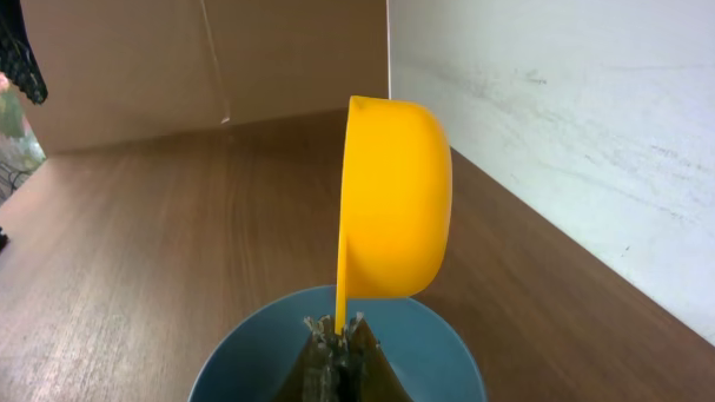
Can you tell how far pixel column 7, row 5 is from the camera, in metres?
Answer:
0.213 metres
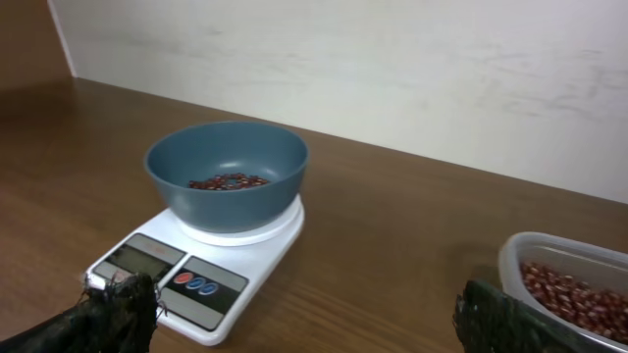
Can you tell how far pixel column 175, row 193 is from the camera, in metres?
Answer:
0.277 metres
